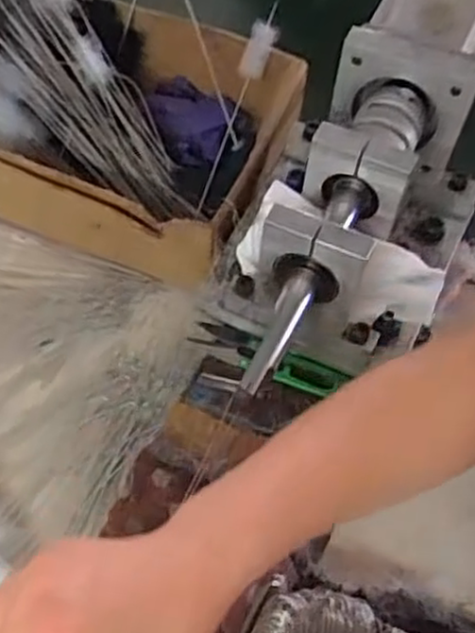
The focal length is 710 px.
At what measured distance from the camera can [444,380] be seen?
14.42 inches

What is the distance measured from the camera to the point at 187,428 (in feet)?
1.548

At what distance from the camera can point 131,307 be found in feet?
1.916

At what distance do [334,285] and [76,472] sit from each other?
23.0 centimetres

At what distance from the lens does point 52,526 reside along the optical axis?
47.5cm

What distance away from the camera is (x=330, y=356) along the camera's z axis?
1.570 ft

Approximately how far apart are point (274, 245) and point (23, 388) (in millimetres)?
237

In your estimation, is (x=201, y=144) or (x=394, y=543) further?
(x=201, y=144)

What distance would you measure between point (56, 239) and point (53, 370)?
124mm

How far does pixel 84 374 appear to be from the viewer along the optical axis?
21.62 inches

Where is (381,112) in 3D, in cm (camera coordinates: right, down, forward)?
(8.7, -12.3, 47.9)

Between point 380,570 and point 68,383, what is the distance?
0.267 m

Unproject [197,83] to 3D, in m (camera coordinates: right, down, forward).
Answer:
(-0.038, -0.203, 0.676)

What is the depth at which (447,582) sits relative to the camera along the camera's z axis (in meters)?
0.475

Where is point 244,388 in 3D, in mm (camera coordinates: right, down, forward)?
(3, 40, 381)

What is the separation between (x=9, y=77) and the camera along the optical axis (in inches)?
23.12

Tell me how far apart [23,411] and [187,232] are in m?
0.180

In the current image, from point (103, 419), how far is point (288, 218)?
21.5 centimetres

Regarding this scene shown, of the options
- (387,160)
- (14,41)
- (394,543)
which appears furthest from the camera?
(14,41)

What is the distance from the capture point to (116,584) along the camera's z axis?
269 millimetres

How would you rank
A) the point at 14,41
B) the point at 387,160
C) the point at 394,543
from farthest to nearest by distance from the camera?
the point at 14,41 → the point at 394,543 → the point at 387,160
